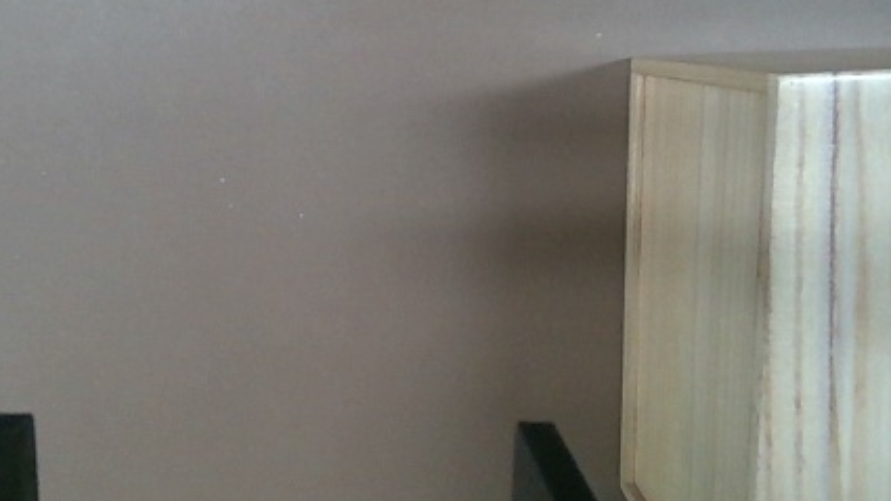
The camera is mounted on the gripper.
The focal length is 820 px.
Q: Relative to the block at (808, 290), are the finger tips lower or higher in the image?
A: Lower
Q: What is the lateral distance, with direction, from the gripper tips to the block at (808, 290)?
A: Right 25 centimetres
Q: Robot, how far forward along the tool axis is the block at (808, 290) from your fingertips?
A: 24 centimetres
